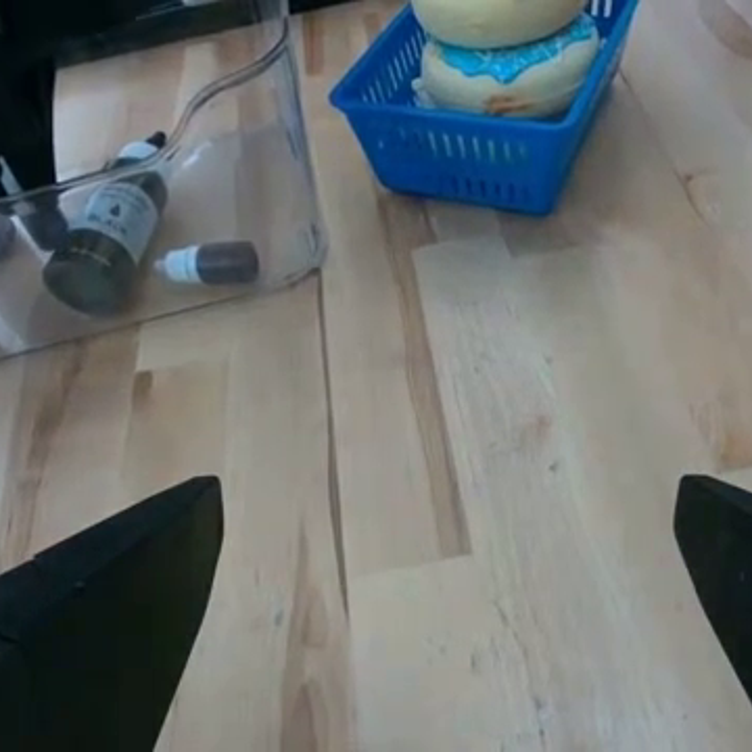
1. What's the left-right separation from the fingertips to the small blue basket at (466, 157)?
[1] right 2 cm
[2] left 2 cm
1
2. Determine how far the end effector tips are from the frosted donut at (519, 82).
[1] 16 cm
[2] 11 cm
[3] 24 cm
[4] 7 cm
3
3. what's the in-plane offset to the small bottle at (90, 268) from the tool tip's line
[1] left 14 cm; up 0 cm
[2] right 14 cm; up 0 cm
1
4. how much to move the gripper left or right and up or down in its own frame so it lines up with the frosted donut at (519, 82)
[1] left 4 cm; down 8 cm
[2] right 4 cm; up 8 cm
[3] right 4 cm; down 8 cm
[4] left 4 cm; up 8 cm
2
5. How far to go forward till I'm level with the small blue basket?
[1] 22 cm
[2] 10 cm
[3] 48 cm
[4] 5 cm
1
